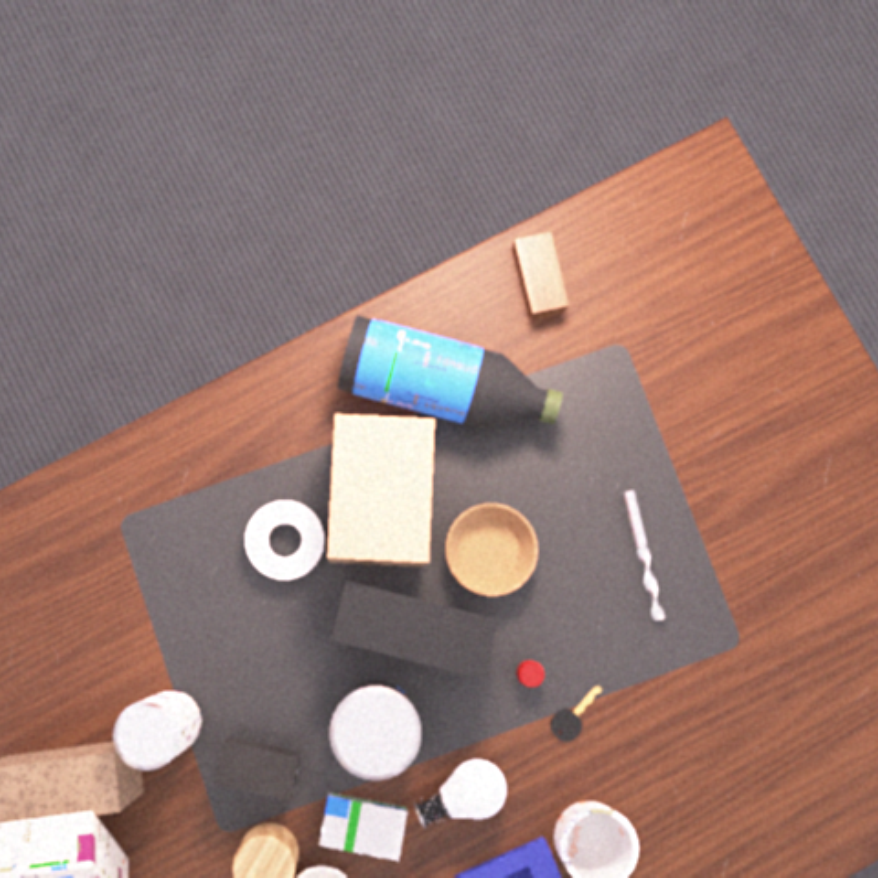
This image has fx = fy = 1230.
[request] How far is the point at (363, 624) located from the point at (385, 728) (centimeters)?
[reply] 9
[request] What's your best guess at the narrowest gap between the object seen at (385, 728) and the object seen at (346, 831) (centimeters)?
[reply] 3
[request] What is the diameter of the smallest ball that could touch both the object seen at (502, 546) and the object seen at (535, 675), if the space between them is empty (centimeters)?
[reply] 6
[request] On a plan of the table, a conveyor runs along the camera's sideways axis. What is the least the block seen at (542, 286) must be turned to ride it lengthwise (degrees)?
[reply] 77
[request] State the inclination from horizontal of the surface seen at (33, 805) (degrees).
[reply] 0
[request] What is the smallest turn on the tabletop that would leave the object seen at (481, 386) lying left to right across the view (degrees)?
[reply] 15
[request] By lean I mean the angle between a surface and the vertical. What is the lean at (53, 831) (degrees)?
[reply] 64
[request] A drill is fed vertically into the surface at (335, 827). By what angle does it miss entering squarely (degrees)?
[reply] 0
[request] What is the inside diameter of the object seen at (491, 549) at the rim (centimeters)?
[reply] 8
